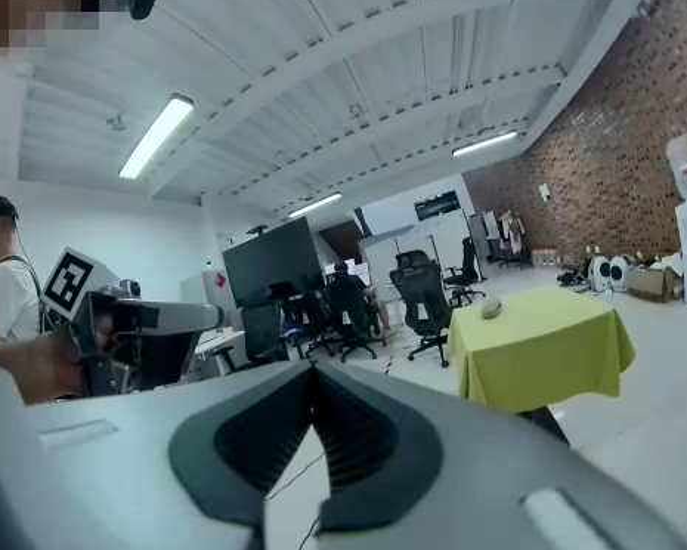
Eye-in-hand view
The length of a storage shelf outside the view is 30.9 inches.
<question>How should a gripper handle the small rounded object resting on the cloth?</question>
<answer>Grasp it gently around its sides.</answer>
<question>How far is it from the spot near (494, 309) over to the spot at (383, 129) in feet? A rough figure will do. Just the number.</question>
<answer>9</answer>
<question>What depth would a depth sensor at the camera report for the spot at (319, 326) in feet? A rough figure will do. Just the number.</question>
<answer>10</answer>
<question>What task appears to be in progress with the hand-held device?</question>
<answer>Possibly demonstrating or recording gripper movements.</answer>
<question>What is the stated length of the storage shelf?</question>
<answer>30.9 inches</answer>
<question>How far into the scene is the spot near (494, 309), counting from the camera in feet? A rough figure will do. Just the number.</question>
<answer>3</answer>
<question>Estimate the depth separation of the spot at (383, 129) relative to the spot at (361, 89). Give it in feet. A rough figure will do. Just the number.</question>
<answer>2</answer>
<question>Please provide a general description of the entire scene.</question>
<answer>The photo shows a bright indoor workspace with a white ribbed ceiling, several dark office chairs, a large dark screen and a brick-patterned wall. A table draped in a yellow-green cloth stands to the right, and a gripper fills the foreground. One person is seated in the background, and another is partly visible at the left edge.</answer>
